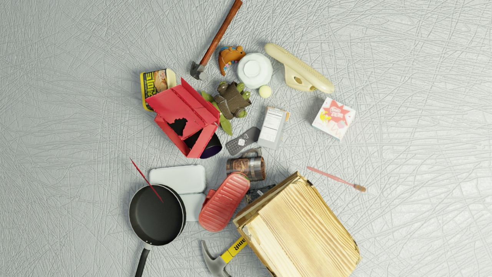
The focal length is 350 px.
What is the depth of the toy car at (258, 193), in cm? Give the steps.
Opposite edges: (246, 204), (275, 184)
True size: about 11.0 cm
Size in the image = sqrt((275 - 246)^2 + (204 - 184)^2) = 35 px
Depth = focal length * true size / size in the image = 350 * 11.0 / 35 = 110.0 cm
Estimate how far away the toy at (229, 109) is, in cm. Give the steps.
Opposite edges: (202, 90), (230, 135)
True size: about 16.9 cm
Size in the image = sqrt((230 - 202)^2 + (135 - 90)^2) = 53 px
Depth = focal length * true size / size in the image = 350 * 16.9 / 53 = 111.6 cm
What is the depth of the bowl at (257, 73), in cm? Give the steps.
Opposite edges: (236, 70), (273, 70)
True size: about 11.5 cm
Size in the image = 273 - 236 = 37 px
Depth = focal length * true size / size in the image = 350 * 11.5 / 37 = 108.8 cm
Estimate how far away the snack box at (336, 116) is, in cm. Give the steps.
Opposite edges: (319, 110), (349, 126)
True size: about 10.1 cm
Size in the image = sqrt((349 - 319)^2 + (126 - 110)^2) = 34 px
Depth = focal length * true size / size in the image = 350 * 10.1 / 34 = 104.0 cm
